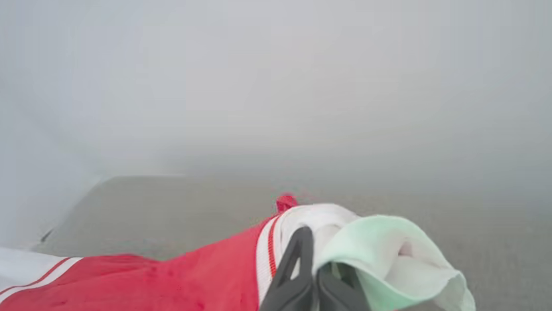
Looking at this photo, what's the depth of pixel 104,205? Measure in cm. 63.1
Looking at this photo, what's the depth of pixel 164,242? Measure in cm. 50.0
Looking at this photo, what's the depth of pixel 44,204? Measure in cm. 108.4
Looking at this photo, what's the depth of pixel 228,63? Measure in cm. 56.5
